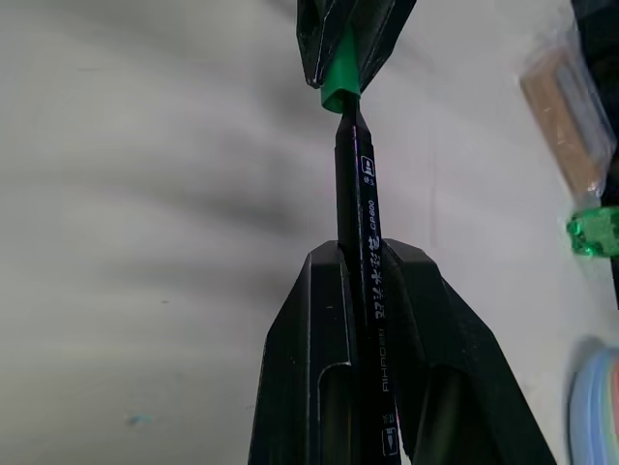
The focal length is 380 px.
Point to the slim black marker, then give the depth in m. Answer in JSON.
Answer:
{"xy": [360, 212], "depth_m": 0.093}

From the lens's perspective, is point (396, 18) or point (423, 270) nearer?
point (423, 270)

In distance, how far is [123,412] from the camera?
14.3 cm

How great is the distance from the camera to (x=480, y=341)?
6.3cm

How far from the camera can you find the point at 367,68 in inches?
4.19

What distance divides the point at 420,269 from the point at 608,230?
487 millimetres

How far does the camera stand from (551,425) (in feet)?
1.074

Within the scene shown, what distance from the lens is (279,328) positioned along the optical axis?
0.068 metres

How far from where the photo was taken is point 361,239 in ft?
0.294

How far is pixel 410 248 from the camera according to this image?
0.277ft

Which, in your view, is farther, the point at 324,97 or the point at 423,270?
the point at 324,97

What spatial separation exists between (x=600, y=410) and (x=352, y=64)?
382mm

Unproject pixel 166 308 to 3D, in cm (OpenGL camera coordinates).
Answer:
(-5.8, -3.2, -16.0)

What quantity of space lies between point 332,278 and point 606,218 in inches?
19.69

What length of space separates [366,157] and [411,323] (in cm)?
5.1

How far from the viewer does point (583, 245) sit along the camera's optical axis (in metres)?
0.454

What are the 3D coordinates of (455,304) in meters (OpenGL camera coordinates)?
(0.027, -0.013, -0.067)
